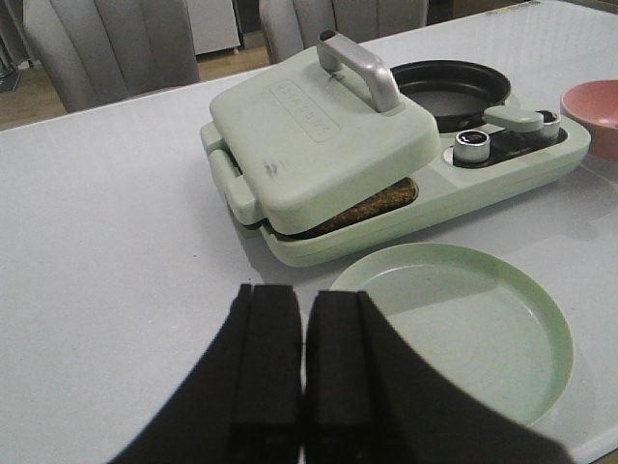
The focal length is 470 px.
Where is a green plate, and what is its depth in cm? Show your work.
Pixel: (470, 313)
Opposite edges: (386, 248), (565, 386)
Size in pixels = sqrt((565 - 386)**2 + (386 - 248)**2) = 226 px
Physical size ~ 17.2 cm
Distance from the camera = focal length * physical size / size in pixels = 470 * 17.2 / 226 = 35.8 cm
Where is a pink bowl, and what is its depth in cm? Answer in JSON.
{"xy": [591, 103], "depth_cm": 57.5}
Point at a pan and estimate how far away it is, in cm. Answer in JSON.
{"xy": [456, 91], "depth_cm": 61.0}
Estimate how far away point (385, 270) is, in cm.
43.0
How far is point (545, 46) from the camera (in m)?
0.84
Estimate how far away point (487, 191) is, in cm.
44.9
